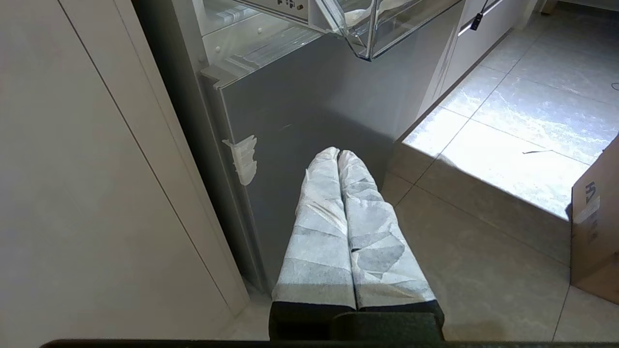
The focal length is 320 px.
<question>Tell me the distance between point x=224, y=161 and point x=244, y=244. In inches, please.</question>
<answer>around 10.0 in</answer>
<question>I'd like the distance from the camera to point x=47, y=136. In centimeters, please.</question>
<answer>around 32.5 cm</answer>
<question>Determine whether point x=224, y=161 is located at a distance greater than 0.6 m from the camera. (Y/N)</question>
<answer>N</answer>
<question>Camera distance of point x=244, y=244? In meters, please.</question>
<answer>around 0.686 m</answer>
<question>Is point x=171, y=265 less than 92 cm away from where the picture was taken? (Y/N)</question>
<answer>Y</answer>
